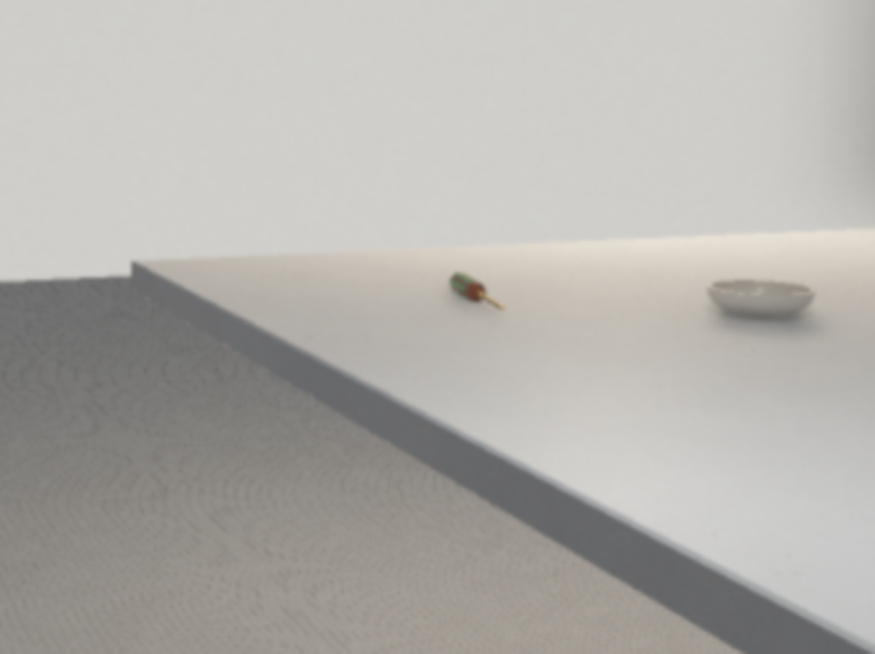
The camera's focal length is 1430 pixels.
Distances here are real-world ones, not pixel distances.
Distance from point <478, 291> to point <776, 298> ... 23.1 centimeters
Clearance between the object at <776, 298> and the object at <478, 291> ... 16.2 centimeters
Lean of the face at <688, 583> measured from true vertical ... 0 deg
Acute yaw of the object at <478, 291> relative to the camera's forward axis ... 14 deg
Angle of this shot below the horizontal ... 10 deg
